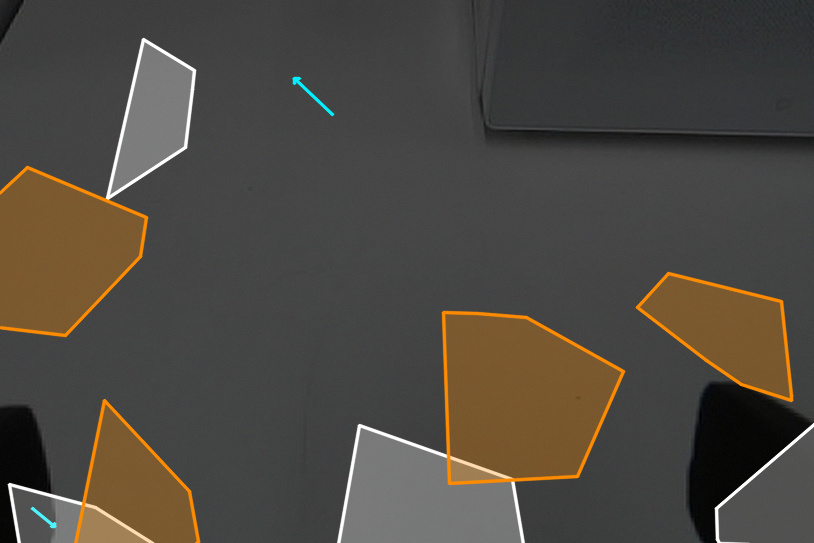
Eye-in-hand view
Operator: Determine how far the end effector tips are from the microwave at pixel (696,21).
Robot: 0.437 meters.
